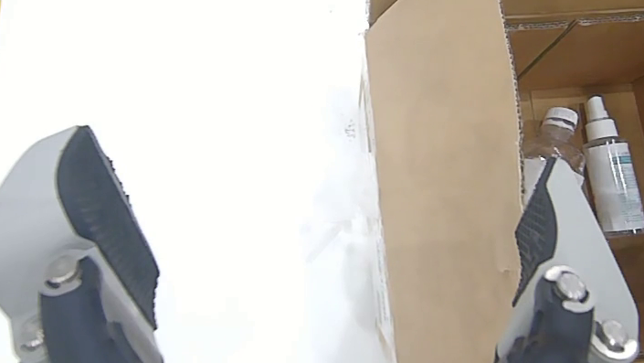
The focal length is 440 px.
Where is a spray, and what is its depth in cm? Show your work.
Location: (610, 172)
Edge pixels: (592, 97), (626, 234)
Apparent size = √((626 - 592)² + (234 - 97)²) = 141 px
Physical size ≈ 13.5 cm
Depth = focal length · physical size / apparent size = 440 · 13.5 / 141 = 42.1 cm
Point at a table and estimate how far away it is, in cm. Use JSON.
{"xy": [171, 37], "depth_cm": 48.9}
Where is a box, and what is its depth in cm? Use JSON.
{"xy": [441, 129], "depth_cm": 23.2}
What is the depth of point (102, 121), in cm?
47.0
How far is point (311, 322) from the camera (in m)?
0.429
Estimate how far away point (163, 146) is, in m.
0.465
